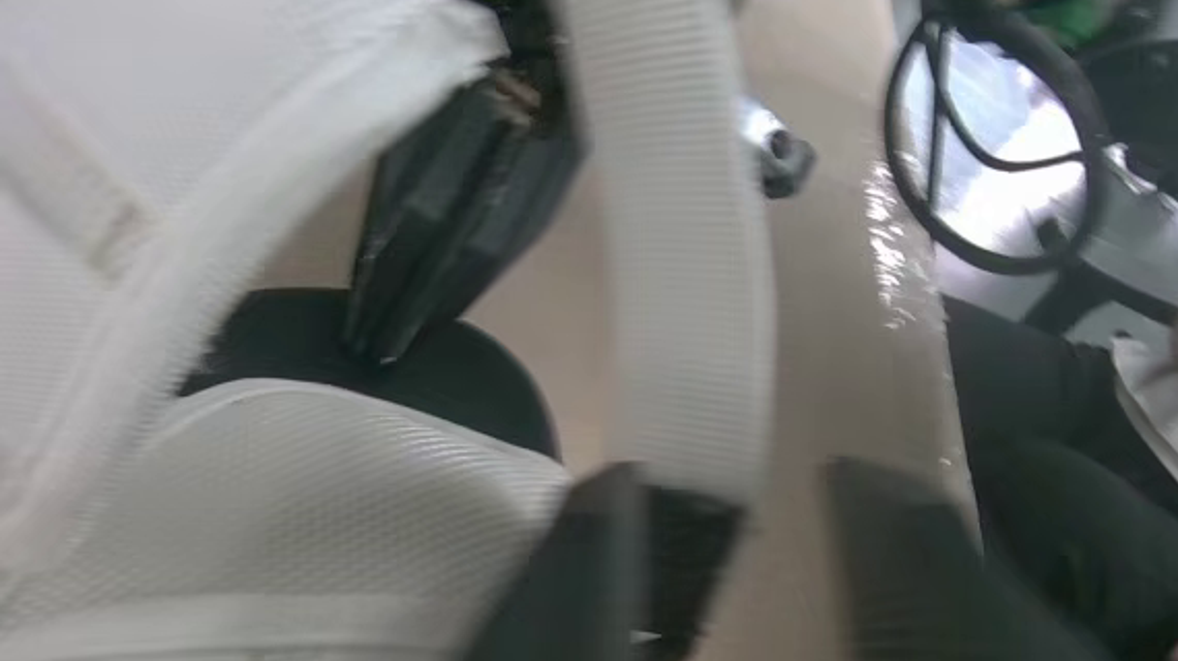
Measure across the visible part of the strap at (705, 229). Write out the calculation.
Physical span ≈ 1.9 cm
Endpoints: (606, 240), (765, 223)
Span in pixels = √((765 - 606)² + (240 - 223)²) = 160 px
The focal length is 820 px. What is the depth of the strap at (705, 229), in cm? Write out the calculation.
Distance from the camera = focal length × physical span / span in pixels = 820 × 1.9 / 160 = 9.7 cm
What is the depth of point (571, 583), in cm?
7.2
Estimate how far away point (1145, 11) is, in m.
0.243
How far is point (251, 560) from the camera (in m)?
0.092
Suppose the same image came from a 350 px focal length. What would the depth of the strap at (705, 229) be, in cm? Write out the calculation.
Distance from the camera = focal length × physical span / span in pixels = 350 × 1.9 / 160 = 4.2 cm
